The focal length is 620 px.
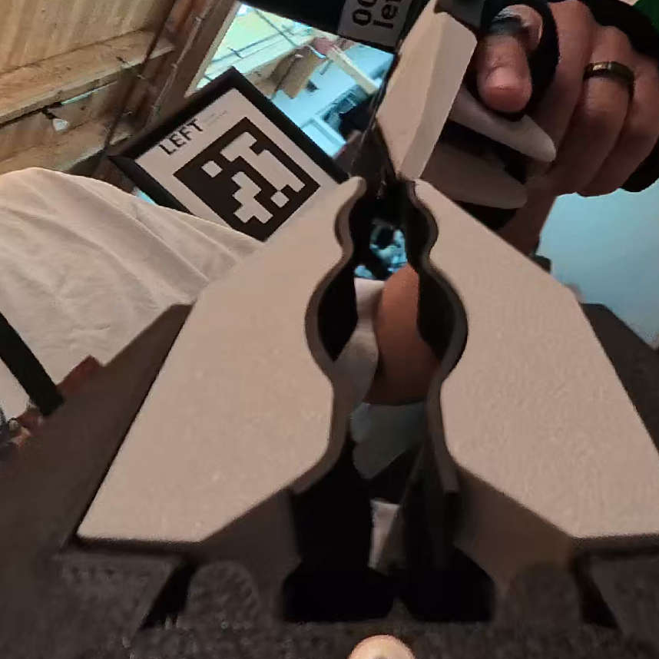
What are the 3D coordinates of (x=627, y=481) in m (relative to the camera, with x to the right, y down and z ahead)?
(0.034, 0.016, 0.069)

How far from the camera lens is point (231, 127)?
0.880 meters

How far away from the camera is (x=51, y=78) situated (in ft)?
15.972

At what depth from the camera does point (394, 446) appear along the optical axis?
23.00 inches

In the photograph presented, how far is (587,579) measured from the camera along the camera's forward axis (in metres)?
0.062

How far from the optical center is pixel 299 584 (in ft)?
0.998

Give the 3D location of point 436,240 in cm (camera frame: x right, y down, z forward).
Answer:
(2.0, -1.7, 10.8)

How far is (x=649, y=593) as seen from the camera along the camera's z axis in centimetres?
6.0

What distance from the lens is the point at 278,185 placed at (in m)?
0.883

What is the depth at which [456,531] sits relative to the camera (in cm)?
7.6

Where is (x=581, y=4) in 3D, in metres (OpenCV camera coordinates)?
(0.102, -0.132, 0.225)

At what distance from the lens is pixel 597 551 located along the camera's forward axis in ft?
0.210
